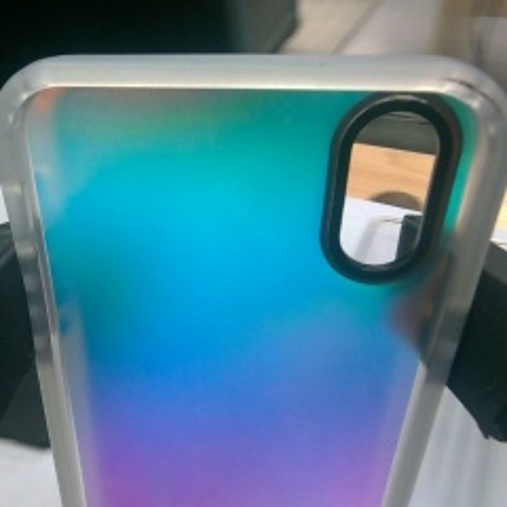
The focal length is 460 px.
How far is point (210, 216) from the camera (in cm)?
7.3
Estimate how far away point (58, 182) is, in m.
0.072
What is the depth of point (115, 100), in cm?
6.6
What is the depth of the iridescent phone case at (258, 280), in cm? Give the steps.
Physical span: about 7.6 cm
Opposite edges: (24, 280), (478, 280)
Apparent span = 478 - 24 = 454 px
Distance from the camera = focal length * physical span / apparent span = 460 * 7.6 / 454 = 7.7 cm
